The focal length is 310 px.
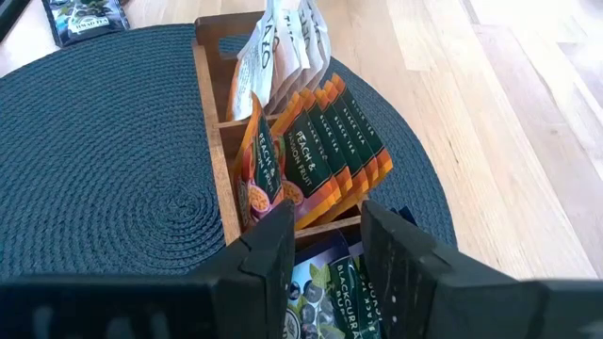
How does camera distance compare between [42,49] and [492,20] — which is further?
[492,20]

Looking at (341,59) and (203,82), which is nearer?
(203,82)

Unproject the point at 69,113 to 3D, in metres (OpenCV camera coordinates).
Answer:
(-0.185, -0.045, 0.239)

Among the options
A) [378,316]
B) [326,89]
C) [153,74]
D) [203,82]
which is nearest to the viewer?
[378,316]

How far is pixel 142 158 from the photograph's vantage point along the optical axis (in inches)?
8.88

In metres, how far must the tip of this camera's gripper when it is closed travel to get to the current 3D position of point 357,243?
0.056

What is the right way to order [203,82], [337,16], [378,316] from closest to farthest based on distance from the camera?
[378,316] → [203,82] → [337,16]

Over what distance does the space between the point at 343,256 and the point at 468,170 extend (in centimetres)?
15.3

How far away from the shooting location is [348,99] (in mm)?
173

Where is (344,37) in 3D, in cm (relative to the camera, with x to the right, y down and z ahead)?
(4.3, -13.9, 31.8)

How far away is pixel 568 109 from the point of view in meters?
0.291

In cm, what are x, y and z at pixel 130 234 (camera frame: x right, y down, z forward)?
(-11.2, 4.1, 19.7)

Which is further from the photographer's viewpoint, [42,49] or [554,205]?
[42,49]

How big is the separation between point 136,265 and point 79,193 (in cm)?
6.9

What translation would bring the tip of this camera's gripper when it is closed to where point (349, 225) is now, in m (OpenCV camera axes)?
(0.014, 0.011, 0.051)

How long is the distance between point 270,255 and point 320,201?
0.305ft

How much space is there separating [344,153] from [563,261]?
7.34 inches

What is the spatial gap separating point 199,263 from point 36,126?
0.170 metres

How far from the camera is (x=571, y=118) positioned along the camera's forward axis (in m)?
0.286

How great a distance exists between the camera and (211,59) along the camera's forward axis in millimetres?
225

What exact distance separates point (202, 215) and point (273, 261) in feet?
0.511

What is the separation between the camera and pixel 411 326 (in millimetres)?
70

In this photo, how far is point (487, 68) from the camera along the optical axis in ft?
1.023

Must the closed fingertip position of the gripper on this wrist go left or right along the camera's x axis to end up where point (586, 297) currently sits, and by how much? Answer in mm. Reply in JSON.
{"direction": "right", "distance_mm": 22}

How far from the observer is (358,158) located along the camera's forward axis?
0.517 ft

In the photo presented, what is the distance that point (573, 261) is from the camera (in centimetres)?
21.4

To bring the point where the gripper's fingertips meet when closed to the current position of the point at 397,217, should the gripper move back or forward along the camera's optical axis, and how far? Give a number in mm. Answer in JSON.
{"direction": "back", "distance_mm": 20}
